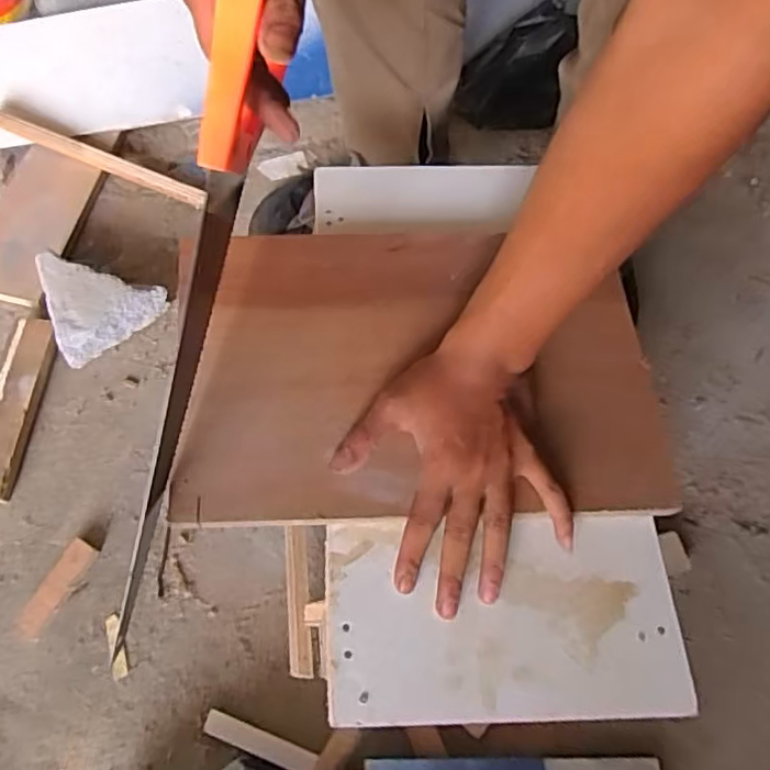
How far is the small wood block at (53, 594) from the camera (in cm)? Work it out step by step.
Endpoints: (89, 543), (21, 636)
Real size ≈ 11.6 cm
Apparent size = √((89 - 21)² + (636 - 543)²) = 115 px
Focal length ≈ 670 px
Distance from the camera = focal length × real size / apparent size = 670 × 11.6 / 115 = 67.6 cm
